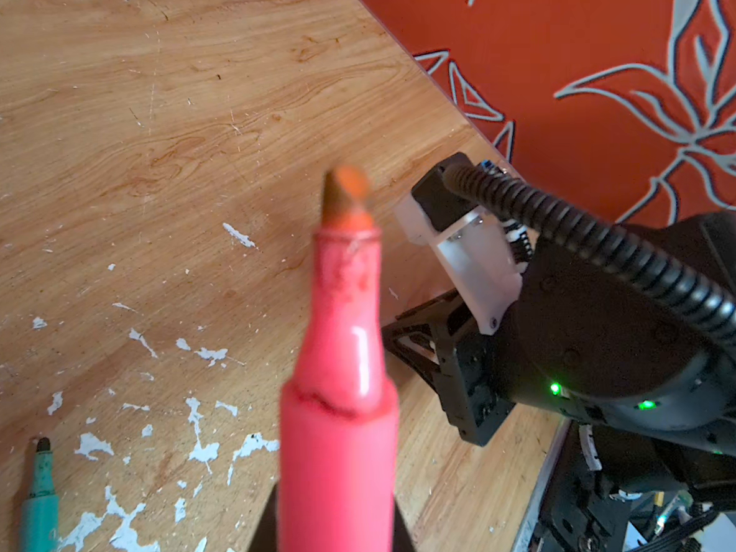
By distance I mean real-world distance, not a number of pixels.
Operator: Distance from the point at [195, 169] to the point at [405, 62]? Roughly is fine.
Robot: About 35 cm.
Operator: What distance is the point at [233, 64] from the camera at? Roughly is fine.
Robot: About 39 cm.
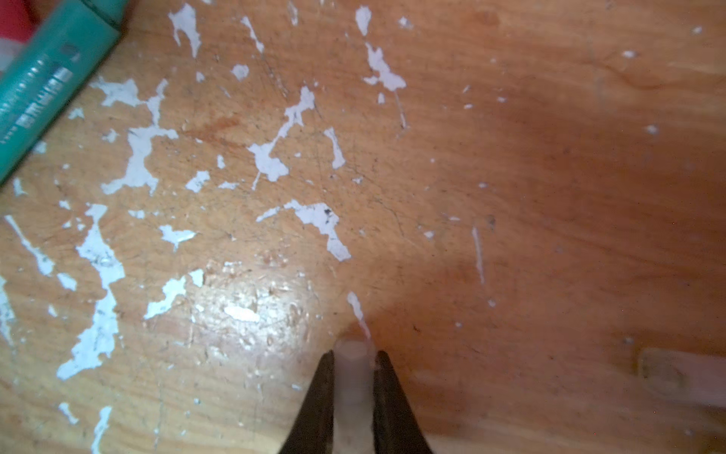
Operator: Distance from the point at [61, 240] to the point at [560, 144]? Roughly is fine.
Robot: About 20 cm.
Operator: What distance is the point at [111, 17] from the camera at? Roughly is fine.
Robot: About 9 cm.
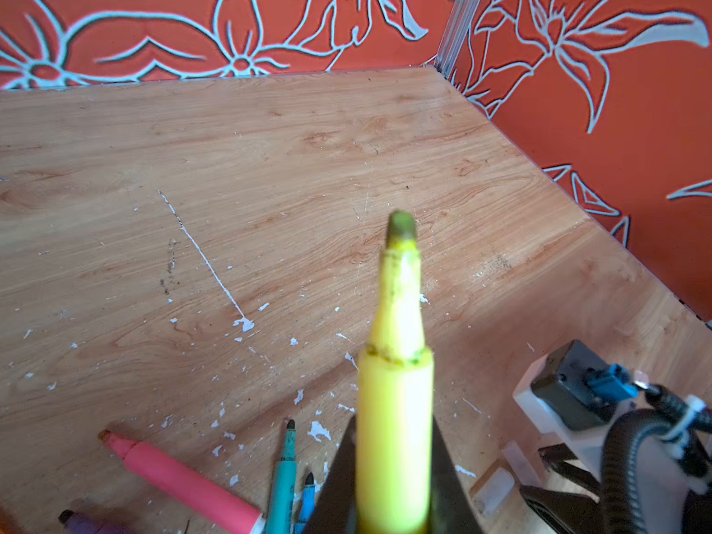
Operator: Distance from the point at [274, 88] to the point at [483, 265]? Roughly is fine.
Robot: About 41 cm.
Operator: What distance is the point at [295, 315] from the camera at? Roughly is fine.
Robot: About 30 cm.
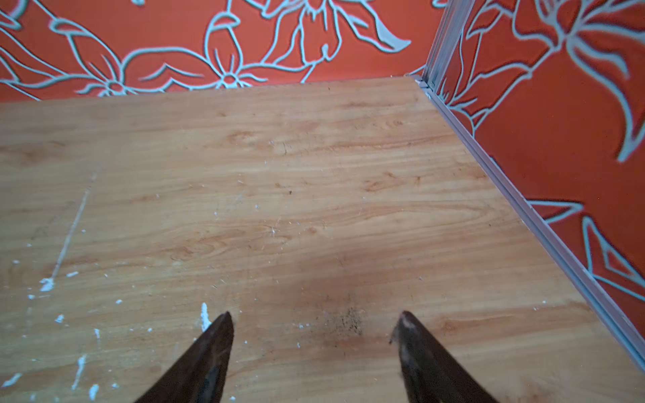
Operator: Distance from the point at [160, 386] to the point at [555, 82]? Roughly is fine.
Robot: About 48 cm.
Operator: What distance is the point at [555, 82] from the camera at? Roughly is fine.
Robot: About 30 cm.
